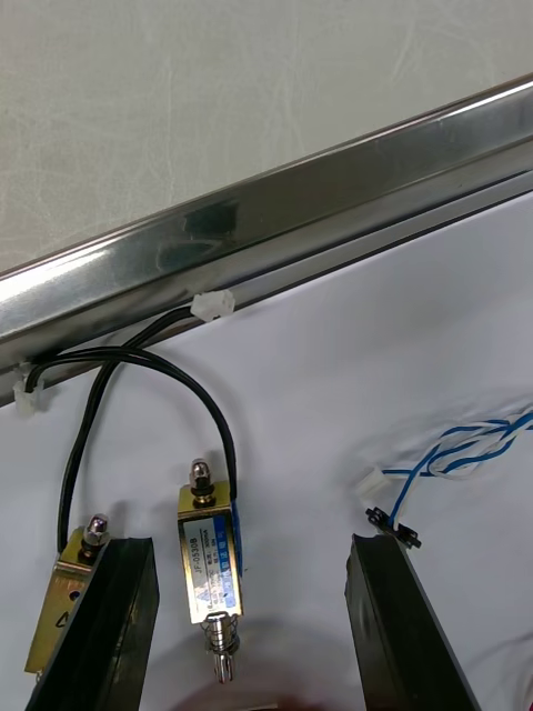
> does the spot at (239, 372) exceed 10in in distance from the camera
Nope.
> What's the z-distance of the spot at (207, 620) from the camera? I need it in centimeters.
10.7cm.
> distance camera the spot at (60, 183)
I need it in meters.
0.108m.
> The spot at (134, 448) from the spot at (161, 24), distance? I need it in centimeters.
10.7cm.
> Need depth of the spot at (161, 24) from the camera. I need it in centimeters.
10.6cm.
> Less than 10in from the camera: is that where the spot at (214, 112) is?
Yep.
